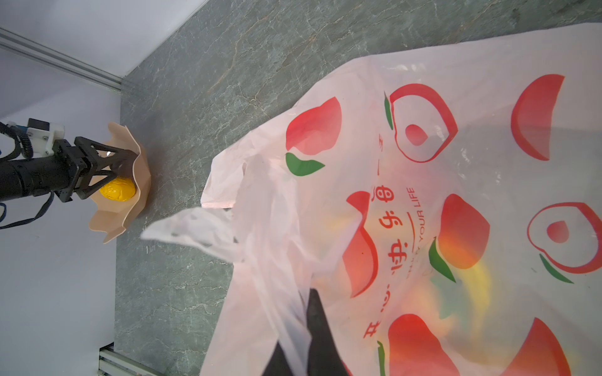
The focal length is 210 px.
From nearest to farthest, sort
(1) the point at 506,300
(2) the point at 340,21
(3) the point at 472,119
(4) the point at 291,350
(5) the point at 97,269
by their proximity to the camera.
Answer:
1. (4) the point at 291,350
2. (1) the point at 506,300
3. (3) the point at 472,119
4. (2) the point at 340,21
5. (5) the point at 97,269

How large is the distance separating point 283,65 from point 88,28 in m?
0.558

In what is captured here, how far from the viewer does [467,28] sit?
0.213 m

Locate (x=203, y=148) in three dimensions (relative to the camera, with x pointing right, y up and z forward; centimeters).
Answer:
(-18.6, 6.5, 40.4)

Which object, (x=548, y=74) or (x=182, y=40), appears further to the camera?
(x=182, y=40)

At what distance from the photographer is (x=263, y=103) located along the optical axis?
13.33 inches

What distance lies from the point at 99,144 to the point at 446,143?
1.875 feet

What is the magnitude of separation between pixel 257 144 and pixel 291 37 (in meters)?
0.164

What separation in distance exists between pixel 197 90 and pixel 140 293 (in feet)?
1.440

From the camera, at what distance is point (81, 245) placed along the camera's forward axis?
0.555 metres

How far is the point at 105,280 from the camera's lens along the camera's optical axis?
588mm

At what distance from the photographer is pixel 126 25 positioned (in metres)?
0.513

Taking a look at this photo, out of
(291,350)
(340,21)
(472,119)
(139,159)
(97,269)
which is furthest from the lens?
(97,269)

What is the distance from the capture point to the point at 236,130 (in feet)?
1.192

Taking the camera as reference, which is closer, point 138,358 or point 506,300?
point 506,300

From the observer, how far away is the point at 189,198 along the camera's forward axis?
41.4cm

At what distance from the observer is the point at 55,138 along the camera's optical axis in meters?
0.365

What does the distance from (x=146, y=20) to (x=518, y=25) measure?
0.691 metres

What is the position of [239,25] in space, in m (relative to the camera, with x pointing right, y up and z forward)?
(-0.112, 0.272, 0.385)

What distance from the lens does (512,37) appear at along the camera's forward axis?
7.61 inches

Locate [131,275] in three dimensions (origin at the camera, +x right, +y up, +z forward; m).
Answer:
(-0.404, -0.203, 0.505)

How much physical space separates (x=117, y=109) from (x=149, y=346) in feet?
2.079

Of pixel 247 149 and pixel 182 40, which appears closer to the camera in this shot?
pixel 247 149
